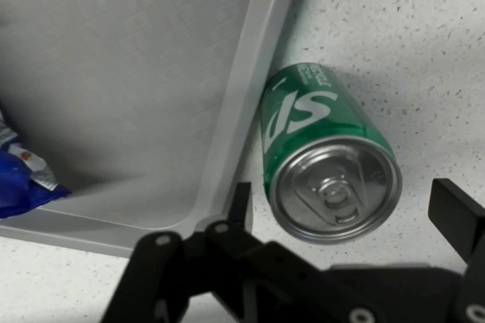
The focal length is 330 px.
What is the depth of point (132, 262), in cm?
9.5
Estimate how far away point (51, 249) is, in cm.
27.4
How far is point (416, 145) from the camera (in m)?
0.245
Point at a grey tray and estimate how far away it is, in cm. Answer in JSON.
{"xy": [128, 74], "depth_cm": 20.3}
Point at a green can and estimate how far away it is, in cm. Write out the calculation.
Location: (333, 184)
Edge pixels: (264, 172), (379, 131)
Size in pixels = sqrt((379 - 264)**2 + (172 - 131)**2) = 122 px
Real size ~ 4.9 cm
Distance from the camera = focal length * real size / size in pixels = 330 * 4.9 / 122 = 13.3 cm
